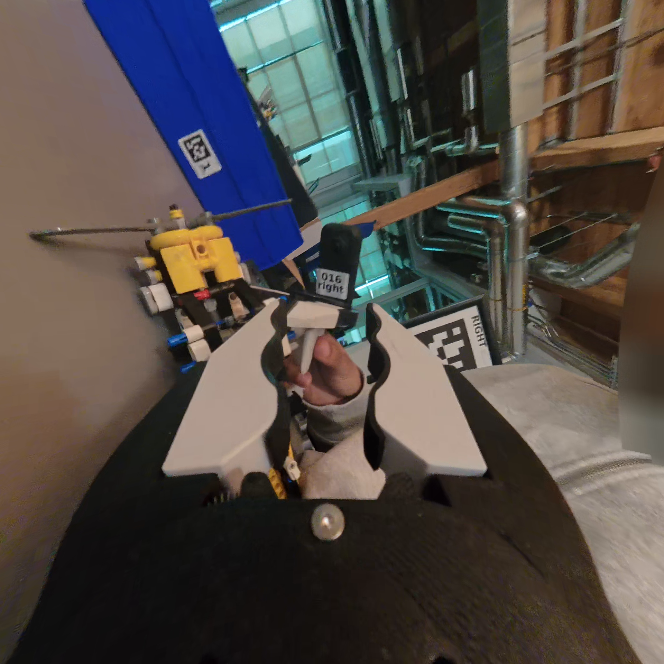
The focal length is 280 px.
- Give the depth of the helicopter at pixel <194, 266> relative to the camera.
- 15.1 cm
- Depth-wise, the framed marker sign at pixel <456, 341> or the point at <136, 330>: which comes first?
- The point at <136, 330>
- How much farther from the viewer is the point at <596, 72> than the blue box at pixel <201, 118>?
- 191.2 cm
- What's the camera depth reading for the point at <426, 1>?
- 311.9 cm
- Which has the larger distance to the camera, the point at <578, 553> or the point at <625, 76>?
- The point at <625, 76>
